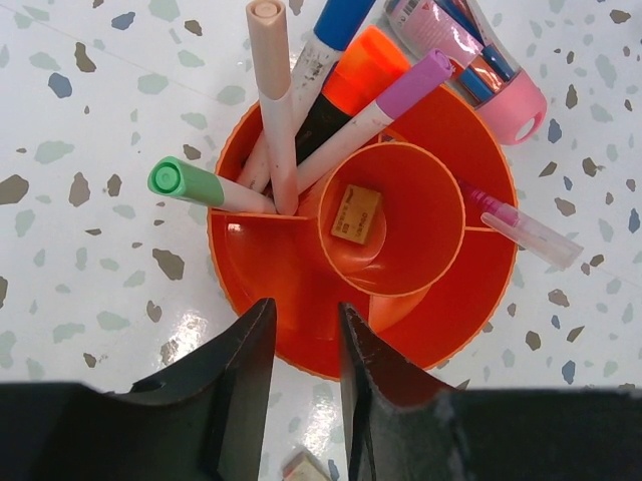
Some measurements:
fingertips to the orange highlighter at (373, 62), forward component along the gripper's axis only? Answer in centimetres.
8 cm.

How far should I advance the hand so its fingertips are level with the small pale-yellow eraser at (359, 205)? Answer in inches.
3 in.

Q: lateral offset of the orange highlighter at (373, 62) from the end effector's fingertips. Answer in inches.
Right 1 in.

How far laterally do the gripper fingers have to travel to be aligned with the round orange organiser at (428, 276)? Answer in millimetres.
Right 51 mm.

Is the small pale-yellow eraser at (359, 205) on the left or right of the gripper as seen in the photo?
Right.

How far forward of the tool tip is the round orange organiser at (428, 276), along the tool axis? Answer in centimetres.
2 cm.

